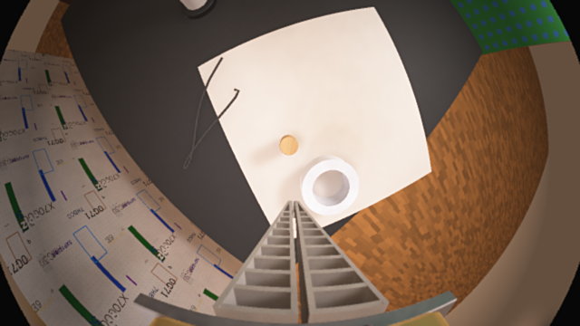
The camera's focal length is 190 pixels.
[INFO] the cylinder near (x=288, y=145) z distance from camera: 13.0 in
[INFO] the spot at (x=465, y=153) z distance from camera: 47.5 in
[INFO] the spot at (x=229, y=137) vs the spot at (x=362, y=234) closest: the spot at (x=229, y=137)
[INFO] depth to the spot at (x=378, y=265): 54.7 in
